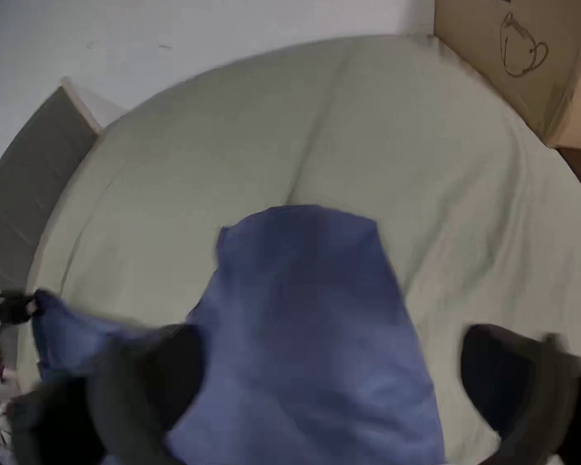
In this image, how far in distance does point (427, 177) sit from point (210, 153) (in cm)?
32.0

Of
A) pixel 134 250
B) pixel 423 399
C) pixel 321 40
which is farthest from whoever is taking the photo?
pixel 321 40

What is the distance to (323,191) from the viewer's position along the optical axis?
0.829 ft

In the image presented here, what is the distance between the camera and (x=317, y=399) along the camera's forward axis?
0.152 m

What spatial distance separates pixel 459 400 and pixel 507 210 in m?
0.196

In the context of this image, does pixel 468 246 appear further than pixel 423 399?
Yes

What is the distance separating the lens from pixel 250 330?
0.194 metres

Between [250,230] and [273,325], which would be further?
[250,230]

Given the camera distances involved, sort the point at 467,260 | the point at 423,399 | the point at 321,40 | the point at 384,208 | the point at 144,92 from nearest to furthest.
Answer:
the point at 423,399 < the point at 467,260 < the point at 384,208 < the point at 321,40 < the point at 144,92

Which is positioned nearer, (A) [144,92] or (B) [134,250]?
(B) [134,250]

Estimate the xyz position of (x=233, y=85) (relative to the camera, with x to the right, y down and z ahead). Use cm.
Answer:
(-15.4, -35.8, 49.8)

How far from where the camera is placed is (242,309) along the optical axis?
20.5 cm

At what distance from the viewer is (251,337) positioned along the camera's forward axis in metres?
0.190

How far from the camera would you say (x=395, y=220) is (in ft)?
0.689

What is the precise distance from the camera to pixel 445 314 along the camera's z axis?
0.156 metres

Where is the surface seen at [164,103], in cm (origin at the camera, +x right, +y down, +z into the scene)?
(-42.1, -39.7, 61.4)

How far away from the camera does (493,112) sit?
24.2 centimetres

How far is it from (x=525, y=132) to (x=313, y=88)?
38.1 cm

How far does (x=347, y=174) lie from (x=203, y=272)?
0.194m

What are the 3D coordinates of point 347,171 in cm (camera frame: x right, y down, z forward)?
(6.4, -7.0, 25.7)

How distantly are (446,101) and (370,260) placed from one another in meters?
0.305

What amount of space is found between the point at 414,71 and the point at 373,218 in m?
0.367

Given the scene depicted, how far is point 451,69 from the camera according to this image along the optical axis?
0.325m
